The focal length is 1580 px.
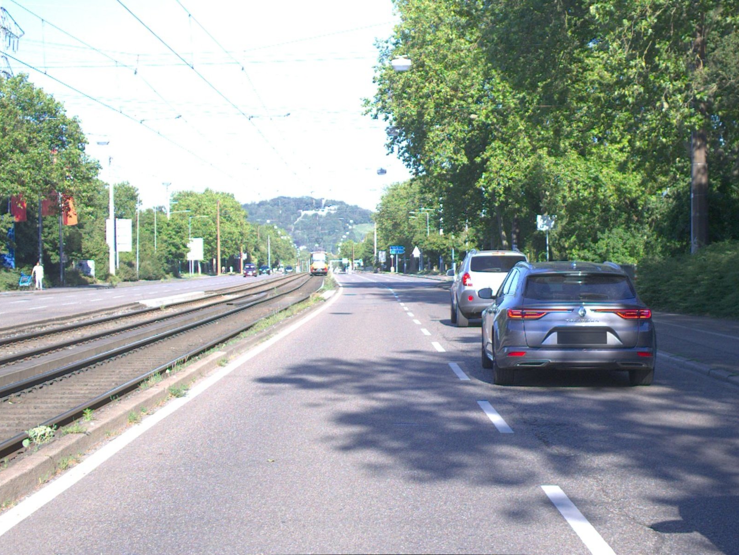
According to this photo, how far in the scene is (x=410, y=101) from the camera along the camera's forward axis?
7691 cm

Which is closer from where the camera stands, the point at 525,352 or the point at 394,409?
the point at 394,409

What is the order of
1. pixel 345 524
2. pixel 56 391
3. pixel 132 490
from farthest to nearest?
pixel 56 391, pixel 132 490, pixel 345 524

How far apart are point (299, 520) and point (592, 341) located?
26.8ft

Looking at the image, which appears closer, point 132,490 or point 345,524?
point 345,524

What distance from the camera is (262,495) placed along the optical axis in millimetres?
10070

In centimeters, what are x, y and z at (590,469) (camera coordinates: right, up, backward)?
(158, -136, -1129)

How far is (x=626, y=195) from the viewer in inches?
3012

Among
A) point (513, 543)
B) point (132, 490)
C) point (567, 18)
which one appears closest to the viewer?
point (513, 543)

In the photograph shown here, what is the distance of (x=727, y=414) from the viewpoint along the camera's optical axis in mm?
15376

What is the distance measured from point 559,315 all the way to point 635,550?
8750mm

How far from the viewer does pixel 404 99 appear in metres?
77.2

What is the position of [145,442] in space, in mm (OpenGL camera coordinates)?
(-1807, -1324, -12810)

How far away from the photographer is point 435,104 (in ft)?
260

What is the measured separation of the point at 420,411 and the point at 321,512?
603 centimetres

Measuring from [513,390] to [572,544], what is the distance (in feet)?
30.6

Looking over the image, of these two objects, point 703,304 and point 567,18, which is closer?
point 703,304

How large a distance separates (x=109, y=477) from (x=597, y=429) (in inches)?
190

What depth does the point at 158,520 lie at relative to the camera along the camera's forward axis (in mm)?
9157

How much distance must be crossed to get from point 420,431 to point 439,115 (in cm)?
6283

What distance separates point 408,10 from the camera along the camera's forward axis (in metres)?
75.7

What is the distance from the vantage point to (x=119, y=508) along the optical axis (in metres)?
9.66

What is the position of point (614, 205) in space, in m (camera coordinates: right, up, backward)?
(11.94, 3.48, -76.77)
